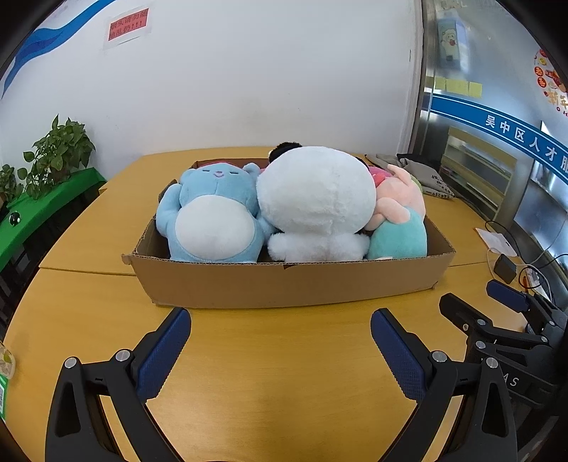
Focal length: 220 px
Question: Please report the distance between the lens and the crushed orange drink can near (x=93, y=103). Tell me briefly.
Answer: This image doesn't seem to have a crushed orange drink can in it.

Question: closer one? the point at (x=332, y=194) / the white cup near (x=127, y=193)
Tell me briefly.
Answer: No white cup in view, so I can't say.

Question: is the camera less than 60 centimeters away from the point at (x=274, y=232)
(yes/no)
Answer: Yes

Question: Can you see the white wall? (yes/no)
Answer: Yes

